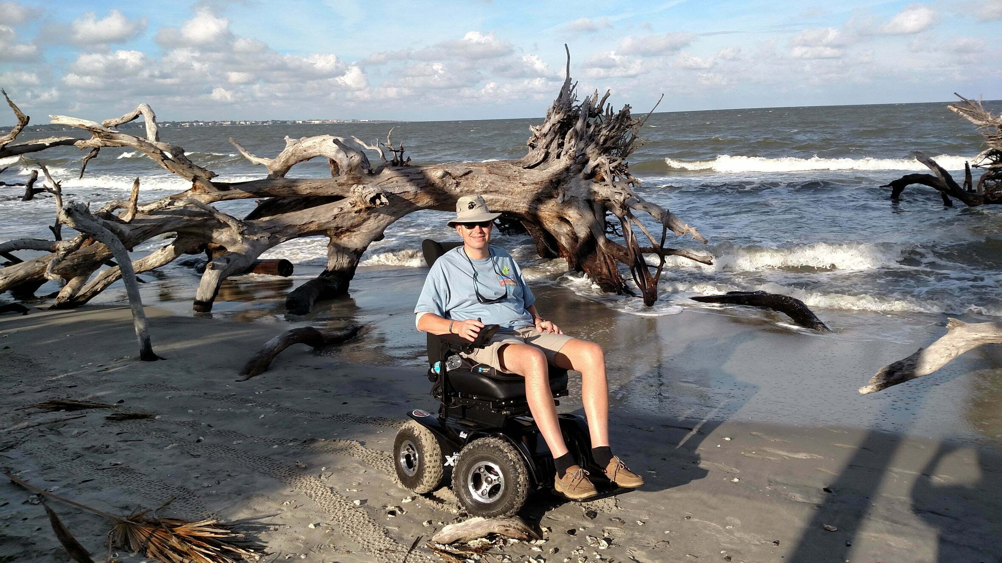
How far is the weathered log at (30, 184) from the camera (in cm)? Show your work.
Edges: (32, 170), (32, 199)
True size ≈ 32.4 cm
Apparent size = 199 - 170 = 29 px
Focal length ≈ 710 px
Depth = focal length · true size / apparent size = 710 · 32.4 / 29 = 793.2 cm
